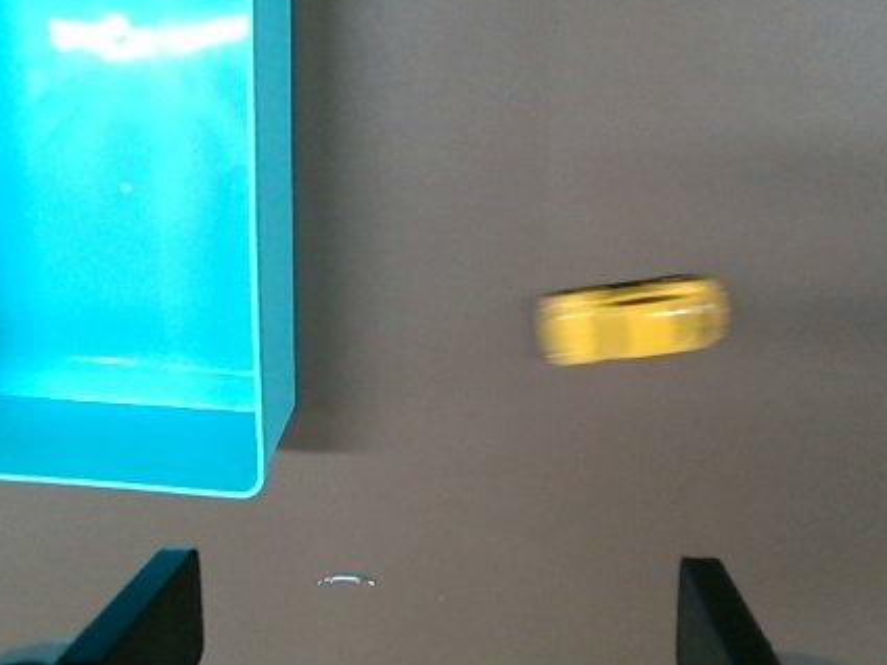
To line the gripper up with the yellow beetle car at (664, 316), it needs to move twelve centimetres to the right.
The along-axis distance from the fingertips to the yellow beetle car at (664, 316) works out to thirty-five centimetres.
